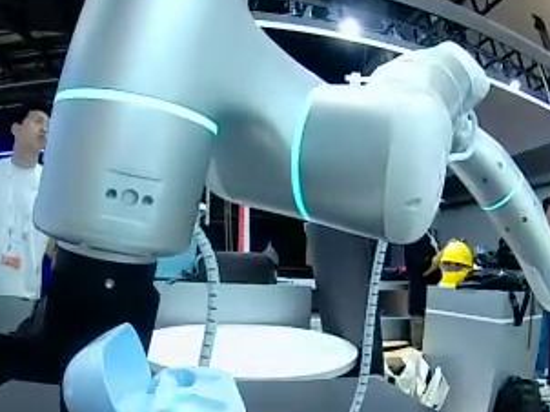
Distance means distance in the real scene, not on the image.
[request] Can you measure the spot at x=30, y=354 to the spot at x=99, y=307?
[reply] Roughly 5.0cm
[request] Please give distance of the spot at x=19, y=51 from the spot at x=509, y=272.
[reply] Roughly 651.6cm
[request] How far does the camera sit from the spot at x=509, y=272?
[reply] Roughly 184.8cm
